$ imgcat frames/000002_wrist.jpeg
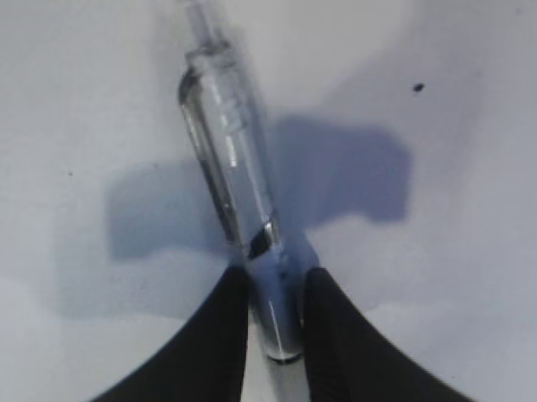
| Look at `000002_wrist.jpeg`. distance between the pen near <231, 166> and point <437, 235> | 2.4 inches |
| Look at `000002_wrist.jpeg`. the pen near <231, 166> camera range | 4.0 inches |
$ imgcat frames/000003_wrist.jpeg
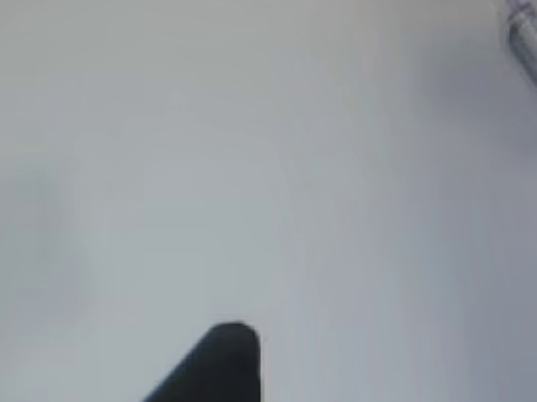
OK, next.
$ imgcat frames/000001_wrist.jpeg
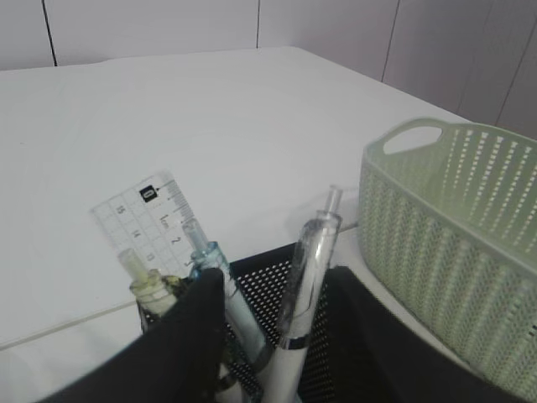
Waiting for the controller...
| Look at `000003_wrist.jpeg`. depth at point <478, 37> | 14.1 inches |
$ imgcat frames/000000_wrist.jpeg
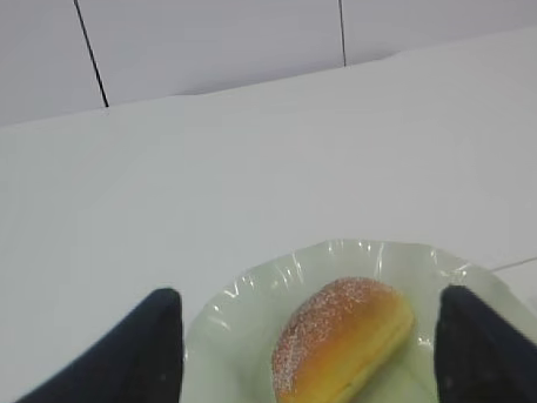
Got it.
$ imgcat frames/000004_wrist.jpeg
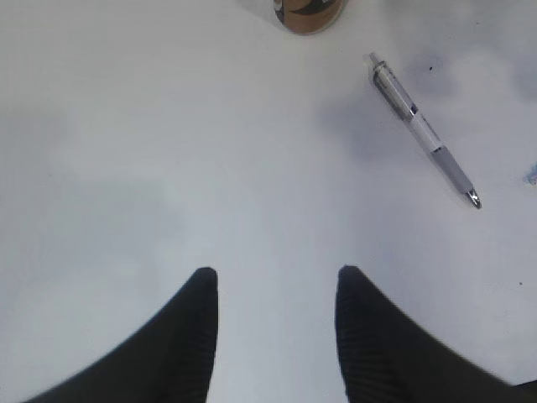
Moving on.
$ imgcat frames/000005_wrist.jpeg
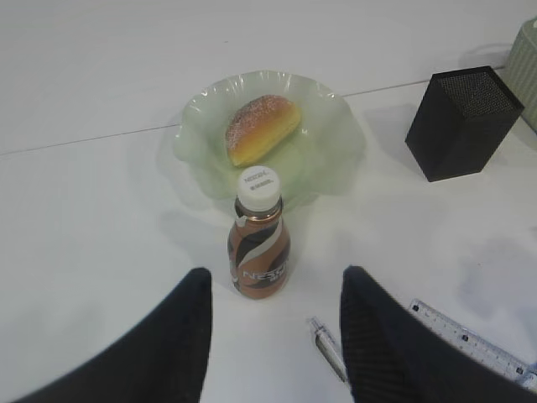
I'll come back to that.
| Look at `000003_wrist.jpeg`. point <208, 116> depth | 14.2 inches |
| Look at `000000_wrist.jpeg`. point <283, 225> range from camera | 22.2 inches |
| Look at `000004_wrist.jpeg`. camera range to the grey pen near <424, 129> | 12.8 inches |
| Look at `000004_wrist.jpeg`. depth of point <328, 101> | 13.5 inches |
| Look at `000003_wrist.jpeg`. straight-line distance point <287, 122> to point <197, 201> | 1.7 inches |
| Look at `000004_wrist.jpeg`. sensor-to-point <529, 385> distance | 12.1 inches |
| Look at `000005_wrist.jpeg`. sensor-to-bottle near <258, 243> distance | 13.1 inches |
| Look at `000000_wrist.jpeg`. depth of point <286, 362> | 13.6 inches |
